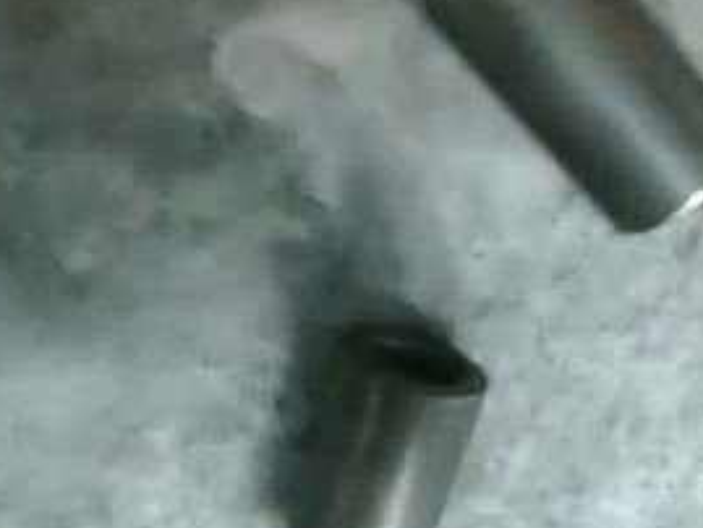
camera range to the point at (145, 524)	0.155m
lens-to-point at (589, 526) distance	0.153m
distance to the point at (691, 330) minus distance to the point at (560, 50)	0.023m
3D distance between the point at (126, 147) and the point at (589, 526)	0.076m
